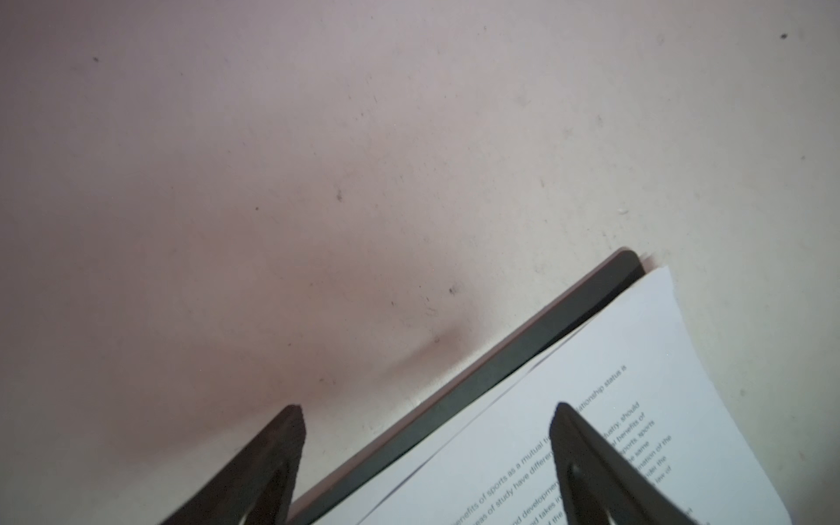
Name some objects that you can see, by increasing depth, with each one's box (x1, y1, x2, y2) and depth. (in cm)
dark gray clipboard: [287, 248, 645, 525], 13.3 cm
white printed paper: [362, 269, 791, 525], 13.9 cm

